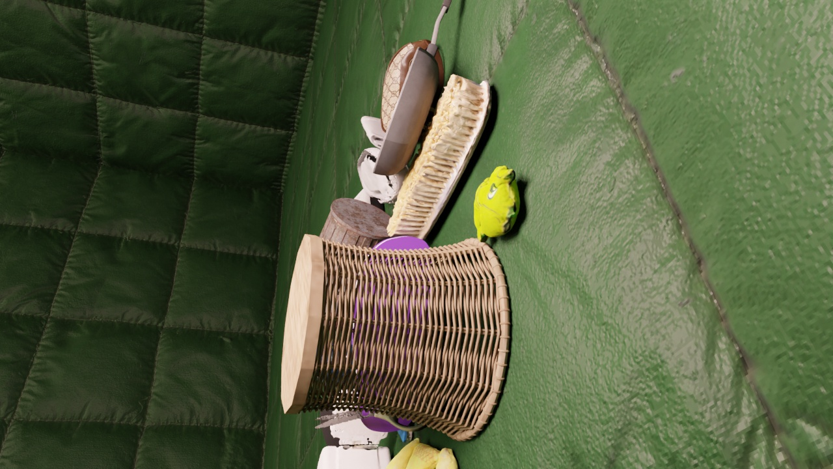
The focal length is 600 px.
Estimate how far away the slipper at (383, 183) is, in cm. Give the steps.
Opposite edges: (356, 163), (402, 183)
Real span across the view ≈ 8.3 cm
Apparent span = √((402 − 356)² + (183 − 163)²) = 50 px
Depth = focal length × real span ÷ apparent span = 600 × 8.3 ÷ 50 = 99.6 cm
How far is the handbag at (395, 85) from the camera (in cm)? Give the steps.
Opposite edges: (380, 109), (443, 62)
Real span across the view ≈ 12.5 cm
Apparent span = √((443 − 380)² + (109 − 62)²) = 79 px
Depth = focal length × real span ÷ apparent span = 600 × 12.5 ÷ 79 = 94.9 cm
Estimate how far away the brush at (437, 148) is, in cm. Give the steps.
Opposite edges: (475, 82), (408, 234)
Real span across the view ≈ 21.8 cm
Apparent span = √((475 − 408)² + (234 − 82)²) = 166 px
Depth = focal length × real span ÷ apparent span = 600 × 21.8 ÷ 166 = 78.8 cm
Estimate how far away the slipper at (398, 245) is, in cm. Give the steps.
Opposite edges: (398, 235), (390, 431)
Real span across the view ≈ 27.8 cm
Apparent span = √((398 − 390)² + (431 − 235)²) = 196 px
Depth = focal length × real span ÷ apparent span = 600 × 27.8 ÷ 196 = 85.1 cm
